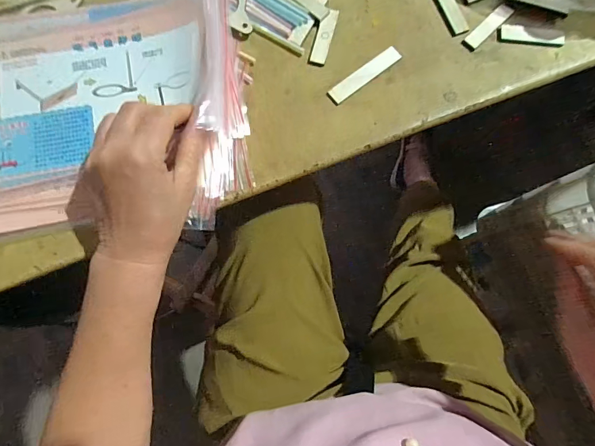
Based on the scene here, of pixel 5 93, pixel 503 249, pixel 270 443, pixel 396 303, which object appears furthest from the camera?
pixel 503 249

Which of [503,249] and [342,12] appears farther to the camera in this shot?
[503,249]

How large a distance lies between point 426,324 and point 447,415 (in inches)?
7.12

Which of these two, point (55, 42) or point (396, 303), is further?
point (396, 303)

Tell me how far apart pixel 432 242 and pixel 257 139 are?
428 millimetres

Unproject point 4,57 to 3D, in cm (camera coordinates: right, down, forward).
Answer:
(-27.5, -15.6, 35.3)

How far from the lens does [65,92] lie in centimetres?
34.8

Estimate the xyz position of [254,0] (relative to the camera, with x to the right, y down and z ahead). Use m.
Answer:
(-0.041, -0.218, 0.364)

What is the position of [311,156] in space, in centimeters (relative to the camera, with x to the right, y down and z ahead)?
(1.3, -6.2, 34.3)

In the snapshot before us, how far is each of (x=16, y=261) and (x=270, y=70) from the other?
11.10 inches

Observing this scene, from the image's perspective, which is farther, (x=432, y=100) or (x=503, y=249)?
(x=503, y=249)

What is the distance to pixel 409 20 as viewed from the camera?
362 millimetres

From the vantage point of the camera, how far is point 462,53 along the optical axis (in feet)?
1.173

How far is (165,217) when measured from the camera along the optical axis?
0.930 ft

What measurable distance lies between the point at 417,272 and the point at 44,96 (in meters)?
0.545

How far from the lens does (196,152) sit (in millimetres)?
308

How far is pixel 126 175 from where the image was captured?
264 mm

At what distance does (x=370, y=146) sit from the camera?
0.344 meters

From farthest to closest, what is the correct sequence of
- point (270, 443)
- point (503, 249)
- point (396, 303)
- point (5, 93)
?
point (503, 249)
point (396, 303)
point (5, 93)
point (270, 443)

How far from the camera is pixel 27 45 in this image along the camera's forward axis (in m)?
0.357

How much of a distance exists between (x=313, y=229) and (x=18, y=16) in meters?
0.365

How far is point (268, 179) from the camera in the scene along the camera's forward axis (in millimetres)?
339

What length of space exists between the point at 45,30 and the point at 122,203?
0.227 m
